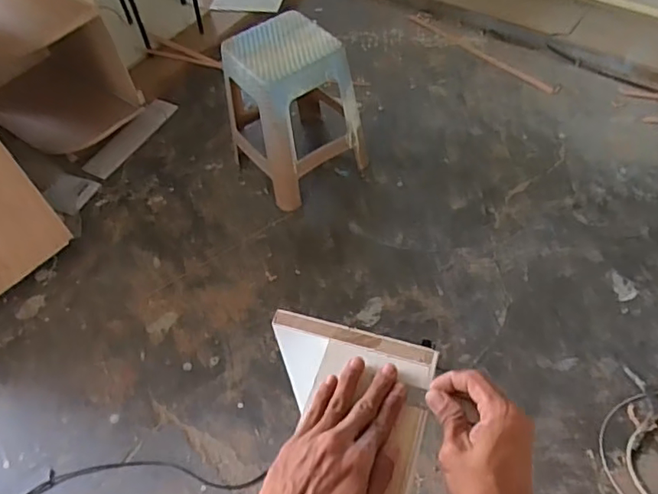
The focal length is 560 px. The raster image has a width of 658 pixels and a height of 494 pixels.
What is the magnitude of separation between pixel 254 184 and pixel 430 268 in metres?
0.632

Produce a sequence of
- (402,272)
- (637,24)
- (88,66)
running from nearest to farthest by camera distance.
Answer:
(402,272) → (88,66) → (637,24)

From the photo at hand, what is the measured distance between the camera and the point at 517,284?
5.033 ft

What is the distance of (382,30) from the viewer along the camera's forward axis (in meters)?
2.184

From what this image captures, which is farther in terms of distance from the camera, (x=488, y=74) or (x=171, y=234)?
(x=488, y=74)

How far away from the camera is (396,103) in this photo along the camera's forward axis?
6.314ft

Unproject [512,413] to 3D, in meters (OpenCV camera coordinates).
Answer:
(0.141, 0.128, 0.428)

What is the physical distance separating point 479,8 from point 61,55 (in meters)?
1.526

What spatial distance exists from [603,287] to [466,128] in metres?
0.680

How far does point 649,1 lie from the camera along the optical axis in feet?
6.641

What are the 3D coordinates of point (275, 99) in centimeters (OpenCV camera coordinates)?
(-14.2, -39.2, 148.4)

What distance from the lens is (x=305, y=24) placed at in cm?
157.0

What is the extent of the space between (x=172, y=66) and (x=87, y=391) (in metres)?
1.198

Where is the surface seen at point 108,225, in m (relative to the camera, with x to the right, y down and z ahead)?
(-0.684, -0.066, 1.725)

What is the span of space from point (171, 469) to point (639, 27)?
2.098m

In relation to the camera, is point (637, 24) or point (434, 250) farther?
point (637, 24)

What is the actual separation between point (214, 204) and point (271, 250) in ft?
0.879

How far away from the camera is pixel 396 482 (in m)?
0.454

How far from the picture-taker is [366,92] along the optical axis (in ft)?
6.583

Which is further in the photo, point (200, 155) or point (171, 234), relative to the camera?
point (200, 155)

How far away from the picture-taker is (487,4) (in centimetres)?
216.9

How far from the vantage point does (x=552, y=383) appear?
1.394 m

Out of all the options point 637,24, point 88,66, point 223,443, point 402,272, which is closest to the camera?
point 223,443
